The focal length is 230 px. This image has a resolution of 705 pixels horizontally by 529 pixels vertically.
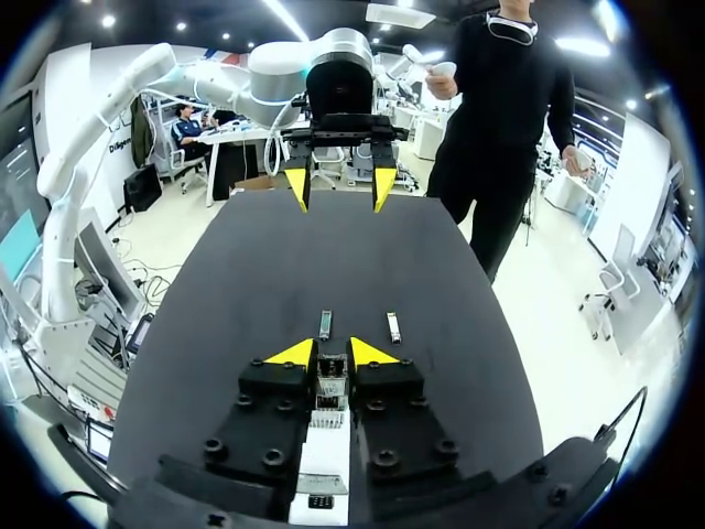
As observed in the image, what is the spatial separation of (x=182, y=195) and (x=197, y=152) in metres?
0.593

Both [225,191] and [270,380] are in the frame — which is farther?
[225,191]

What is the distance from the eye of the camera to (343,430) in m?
0.229

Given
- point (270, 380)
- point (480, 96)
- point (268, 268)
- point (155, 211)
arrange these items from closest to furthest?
point (270, 380) → point (268, 268) → point (480, 96) → point (155, 211)

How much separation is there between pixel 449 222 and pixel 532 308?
1.458m

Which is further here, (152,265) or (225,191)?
(225,191)

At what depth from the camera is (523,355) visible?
1028 millimetres

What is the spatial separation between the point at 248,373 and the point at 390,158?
0.208m

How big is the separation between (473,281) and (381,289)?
0.657 feet

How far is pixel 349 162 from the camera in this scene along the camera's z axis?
2.518m

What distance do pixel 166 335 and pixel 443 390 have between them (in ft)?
1.498

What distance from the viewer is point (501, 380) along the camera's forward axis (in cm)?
26.2

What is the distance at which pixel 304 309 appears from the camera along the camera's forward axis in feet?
1.242

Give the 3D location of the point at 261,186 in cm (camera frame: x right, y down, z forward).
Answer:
(-79.0, -71.5, 220.3)

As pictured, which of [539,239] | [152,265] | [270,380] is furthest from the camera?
[539,239]

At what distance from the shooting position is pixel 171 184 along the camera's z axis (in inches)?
108.56

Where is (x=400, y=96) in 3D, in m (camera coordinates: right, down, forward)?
(0.667, -1.763, 2.048)

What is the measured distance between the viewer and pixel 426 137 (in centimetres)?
335.8

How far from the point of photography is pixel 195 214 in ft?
6.851

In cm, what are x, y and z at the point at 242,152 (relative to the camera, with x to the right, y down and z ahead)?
(-99.0, -107.4, 207.6)

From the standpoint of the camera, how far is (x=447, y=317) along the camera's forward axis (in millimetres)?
361

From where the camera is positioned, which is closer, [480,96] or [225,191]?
[480,96]

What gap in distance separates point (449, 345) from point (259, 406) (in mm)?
340
